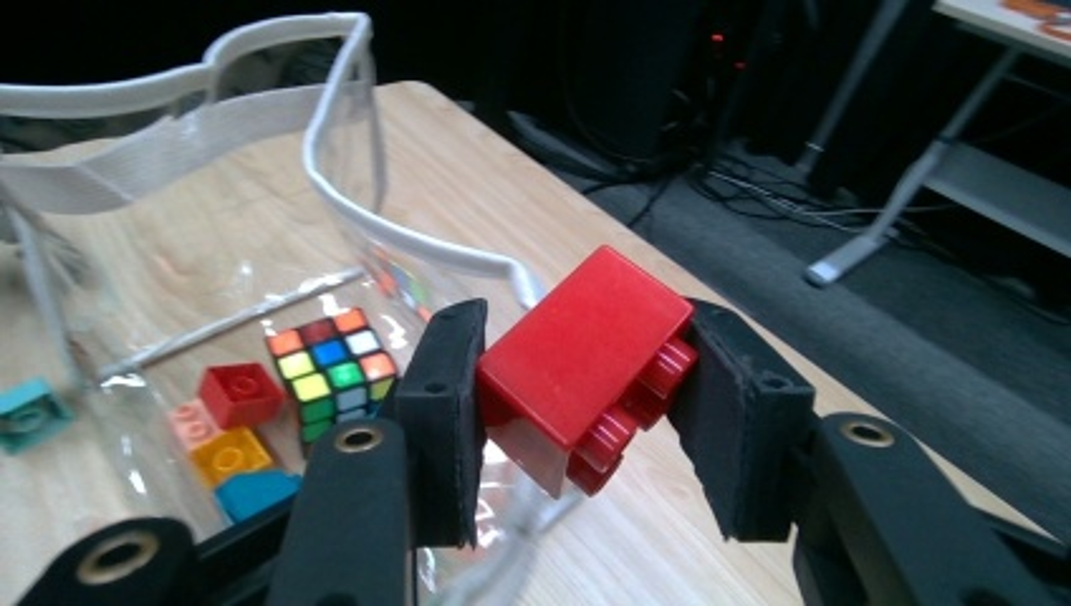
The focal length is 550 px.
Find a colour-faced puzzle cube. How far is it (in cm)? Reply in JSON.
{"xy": [337, 369], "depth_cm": 29.8}
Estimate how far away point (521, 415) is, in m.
0.081
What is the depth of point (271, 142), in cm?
54.1
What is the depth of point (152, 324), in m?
0.370
